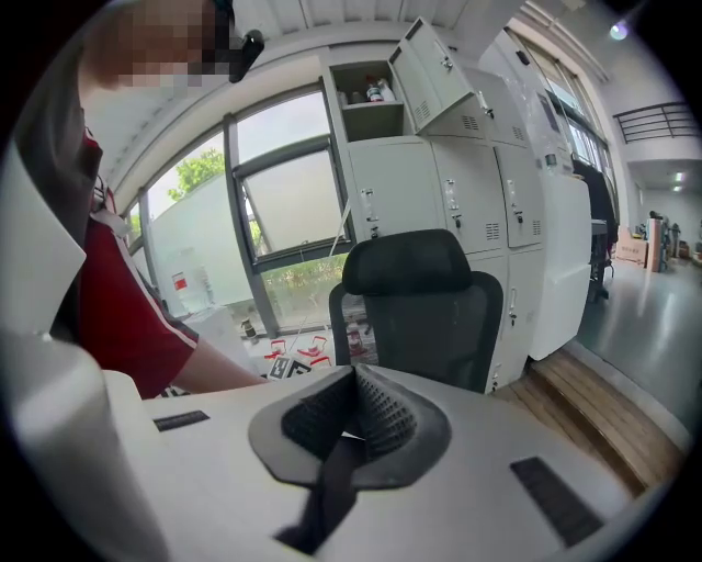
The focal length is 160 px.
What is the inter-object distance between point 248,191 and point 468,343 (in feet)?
6.007

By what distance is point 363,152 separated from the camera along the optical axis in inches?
19.04

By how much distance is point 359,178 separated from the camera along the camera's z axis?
1.663 ft

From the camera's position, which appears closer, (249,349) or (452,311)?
(452,311)

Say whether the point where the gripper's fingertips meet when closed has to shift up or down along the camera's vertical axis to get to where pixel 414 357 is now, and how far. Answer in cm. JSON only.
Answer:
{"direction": "down", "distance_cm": 17.3}

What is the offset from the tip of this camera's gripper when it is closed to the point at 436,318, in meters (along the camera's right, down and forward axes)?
(0.248, 0.048, 0.341)

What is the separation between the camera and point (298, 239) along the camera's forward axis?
1.413 m

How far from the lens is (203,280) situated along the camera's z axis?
98.3 centimetres

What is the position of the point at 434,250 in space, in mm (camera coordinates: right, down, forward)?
(216, -86, 407)

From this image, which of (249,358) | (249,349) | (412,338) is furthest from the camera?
(249,349)

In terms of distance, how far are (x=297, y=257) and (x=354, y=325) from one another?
929 mm

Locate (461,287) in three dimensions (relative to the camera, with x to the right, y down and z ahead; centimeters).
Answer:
(28.6, 0.9, 39.3)

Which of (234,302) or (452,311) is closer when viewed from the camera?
(452,311)

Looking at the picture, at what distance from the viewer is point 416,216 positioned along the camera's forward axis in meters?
0.532

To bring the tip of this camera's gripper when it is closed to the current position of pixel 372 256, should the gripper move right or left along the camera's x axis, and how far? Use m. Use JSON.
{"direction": "right", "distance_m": 0.067}

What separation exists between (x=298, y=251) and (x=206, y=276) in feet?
2.441

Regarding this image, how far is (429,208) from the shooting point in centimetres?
52.3

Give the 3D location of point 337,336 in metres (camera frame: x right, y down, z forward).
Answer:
(-0.054, 0.188, 0.578)

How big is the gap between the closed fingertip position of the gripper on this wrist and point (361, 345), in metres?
0.473

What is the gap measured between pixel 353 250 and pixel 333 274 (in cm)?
93.9

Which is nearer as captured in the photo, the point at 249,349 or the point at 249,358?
the point at 249,358

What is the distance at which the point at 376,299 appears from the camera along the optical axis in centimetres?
52.8

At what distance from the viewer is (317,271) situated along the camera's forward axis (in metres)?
1.424

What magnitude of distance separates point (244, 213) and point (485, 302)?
1710mm

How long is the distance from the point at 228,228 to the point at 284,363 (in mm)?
1537

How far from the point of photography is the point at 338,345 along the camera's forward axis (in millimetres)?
573

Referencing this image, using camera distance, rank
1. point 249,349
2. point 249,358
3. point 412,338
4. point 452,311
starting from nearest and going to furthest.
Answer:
point 452,311
point 412,338
point 249,358
point 249,349
